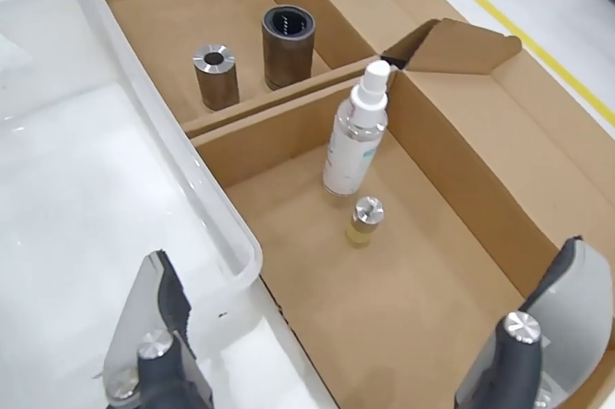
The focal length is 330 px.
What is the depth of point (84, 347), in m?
0.246
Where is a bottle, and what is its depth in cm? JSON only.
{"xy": [354, 134], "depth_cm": 25.3}
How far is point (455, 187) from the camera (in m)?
0.341
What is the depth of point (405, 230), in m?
0.335
